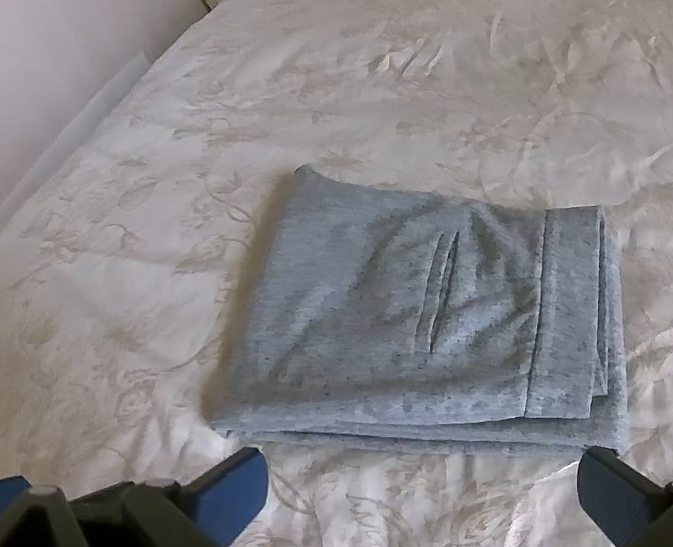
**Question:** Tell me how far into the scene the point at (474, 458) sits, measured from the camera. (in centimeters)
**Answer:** 32

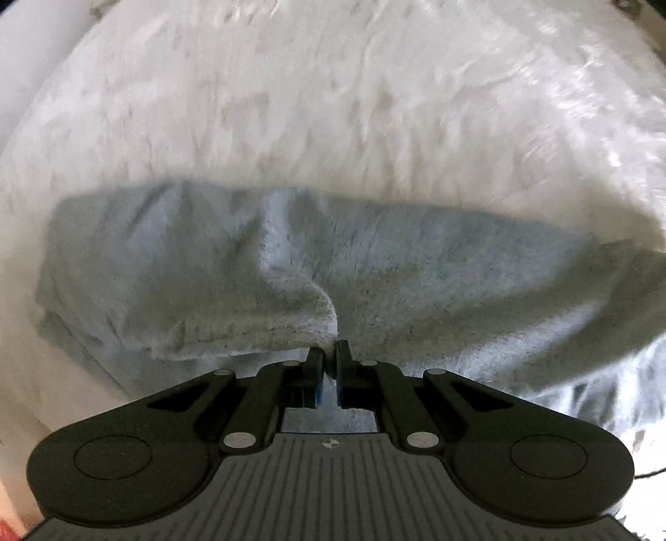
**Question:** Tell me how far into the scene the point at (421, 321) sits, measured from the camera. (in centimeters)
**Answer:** 22

